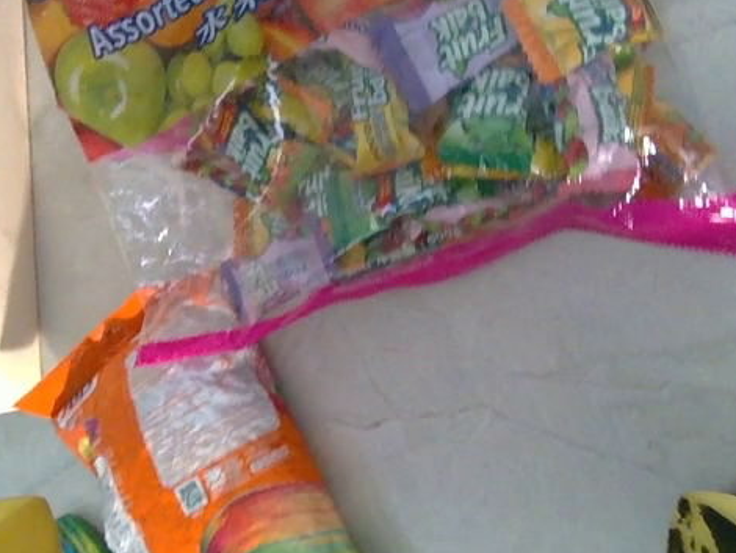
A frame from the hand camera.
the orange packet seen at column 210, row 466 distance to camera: 238 mm
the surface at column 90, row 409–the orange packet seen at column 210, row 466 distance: 74 mm
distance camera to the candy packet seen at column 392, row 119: 184 mm
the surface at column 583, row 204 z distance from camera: 187 mm
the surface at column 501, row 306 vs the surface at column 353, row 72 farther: The surface at column 501, row 306
